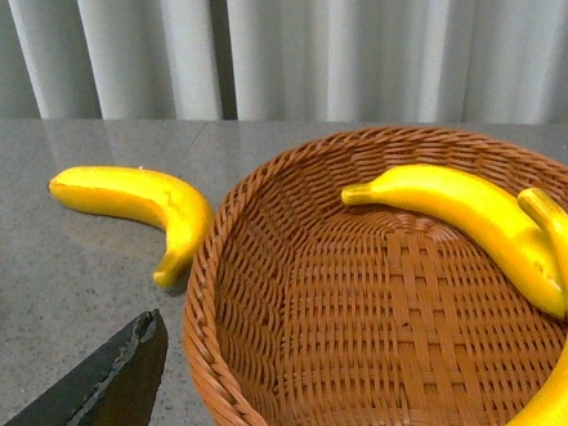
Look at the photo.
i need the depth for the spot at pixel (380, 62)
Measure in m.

0.63 m

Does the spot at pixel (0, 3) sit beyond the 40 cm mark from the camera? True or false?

true

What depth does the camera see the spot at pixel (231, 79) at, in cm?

64 cm

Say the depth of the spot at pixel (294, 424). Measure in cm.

25 cm

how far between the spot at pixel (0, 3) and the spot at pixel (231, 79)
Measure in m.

0.29 m

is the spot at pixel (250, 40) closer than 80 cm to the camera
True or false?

true

